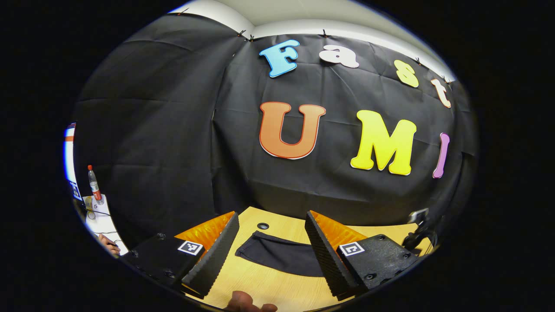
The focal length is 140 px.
Along the viewing direction, how far away is the surface at (291, 146)? Give it in inches. A rough figure will do.
25 in
Estimate the depth separation of the surface at (186, 194) relative to the surface at (335, 224). Give it in inches. A rough figure will do.
22 in
Quick one: the surface at (378, 135) nearer the lens than the surface at (238, 160)?
yes
Give the depth of the surface at (184, 238) relative to the camera. Give it in inches. A rough figure will do.
3 in
depth from camera for the surface at (313, 201)
Give it in inches. A rough figure will do.
25 in
